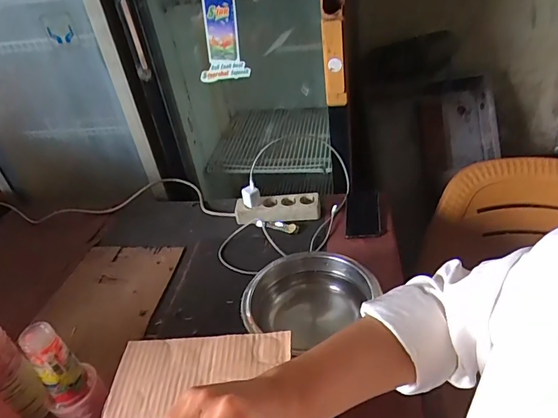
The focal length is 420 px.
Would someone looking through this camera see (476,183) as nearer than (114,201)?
Yes

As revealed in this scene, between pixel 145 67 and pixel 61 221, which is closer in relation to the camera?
pixel 145 67

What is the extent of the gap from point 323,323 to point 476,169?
0.650 metres

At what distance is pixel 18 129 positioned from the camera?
3.774 ft

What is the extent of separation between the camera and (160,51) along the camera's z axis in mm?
1023

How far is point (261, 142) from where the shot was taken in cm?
137.1

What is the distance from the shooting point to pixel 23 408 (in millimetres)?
658

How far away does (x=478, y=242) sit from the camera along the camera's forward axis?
1115 millimetres

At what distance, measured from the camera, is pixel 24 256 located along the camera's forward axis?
113.6cm

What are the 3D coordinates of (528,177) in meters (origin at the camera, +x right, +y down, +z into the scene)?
(0.646, -0.081, 1.099)

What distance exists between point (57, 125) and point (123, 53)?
316 mm

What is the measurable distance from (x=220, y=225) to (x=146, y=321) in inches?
11.97

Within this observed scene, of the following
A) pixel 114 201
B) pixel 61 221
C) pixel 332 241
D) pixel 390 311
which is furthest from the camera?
pixel 114 201

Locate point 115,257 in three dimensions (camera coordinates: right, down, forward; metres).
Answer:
(-0.367, 0.108, 0.952)

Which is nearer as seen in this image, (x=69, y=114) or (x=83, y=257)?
(x=83, y=257)

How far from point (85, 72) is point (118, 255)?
1.500ft

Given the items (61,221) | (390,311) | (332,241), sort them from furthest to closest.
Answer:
1. (61,221)
2. (332,241)
3. (390,311)

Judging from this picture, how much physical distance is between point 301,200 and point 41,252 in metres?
0.714

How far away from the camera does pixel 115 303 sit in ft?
2.721

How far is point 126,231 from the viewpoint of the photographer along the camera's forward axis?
1053 mm

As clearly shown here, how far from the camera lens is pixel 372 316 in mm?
352

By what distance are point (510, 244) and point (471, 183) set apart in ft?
0.662

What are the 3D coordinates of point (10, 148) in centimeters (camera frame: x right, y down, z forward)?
(-74.8, -16.7, 118.1)
